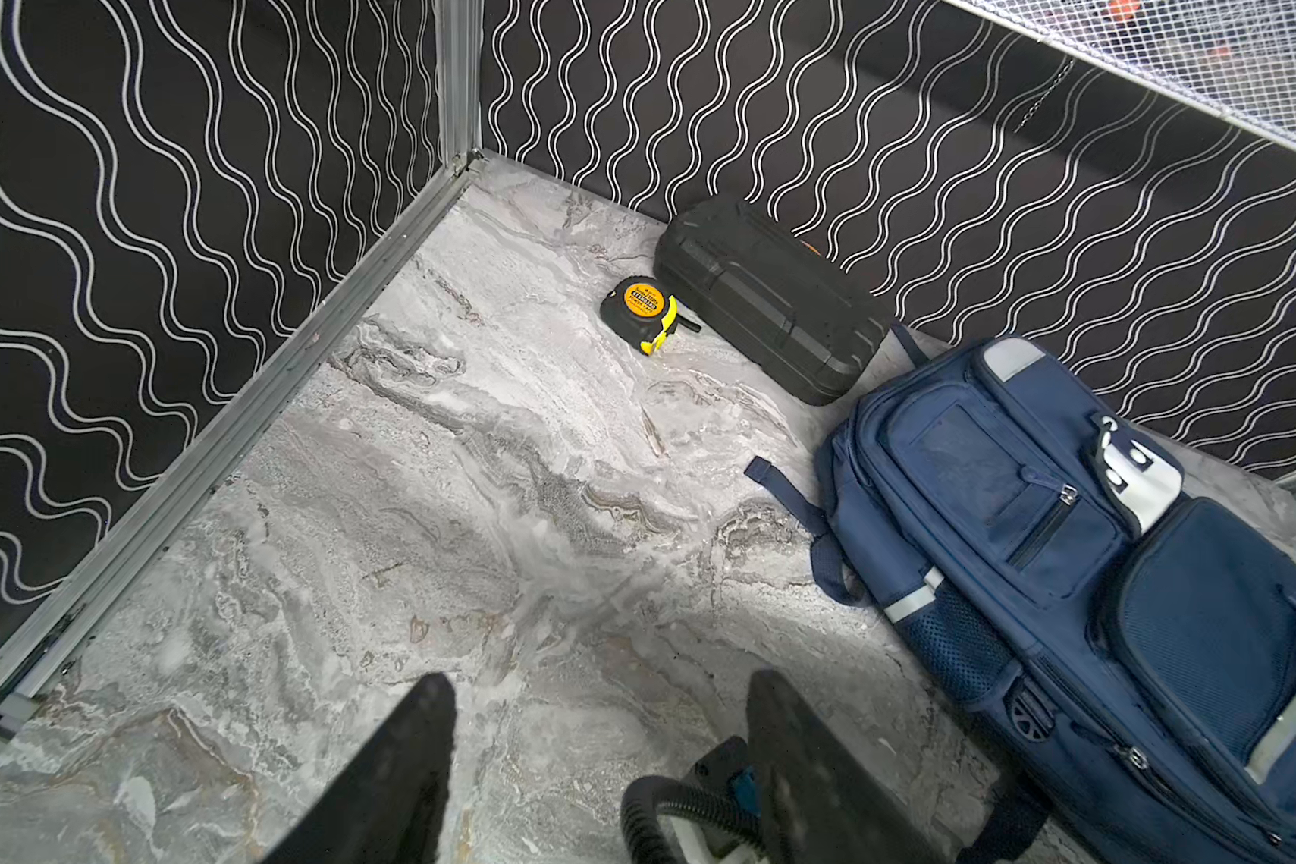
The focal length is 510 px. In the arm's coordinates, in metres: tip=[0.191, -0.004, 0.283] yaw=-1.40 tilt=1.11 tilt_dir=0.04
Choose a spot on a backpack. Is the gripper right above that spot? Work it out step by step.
Backpack: pixel (1103, 615)
Spot straight below the gripper: (491, 785)
Error right in the picture ≈ 0.409 m
Error up in the picture ≈ 0.094 m
Picture right, in the arm's axes = (cos(yaw), sin(yaw)) = (cos(-1.40), sin(-1.40)) = (0.170, -0.985)
Picture up, in the arm's axes = (-sin(yaw), cos(yaw)) = (0.985, 0.170)
Move = error right · picture right + error up · picture up = 0.409 · (0.170, -0.985) + 0.094 · (0.985, 0.170) = (0.162, -0.387) m
New position = tip + move = (0.191, -0.004) + (0.162, -0.387) = (0.353, -0.391) m
Distance to move = √(0.162² + (-0.387)²) = 0.420 m
Lined up (within 0.02 m)? 0.420 ≥ 0.02, so no
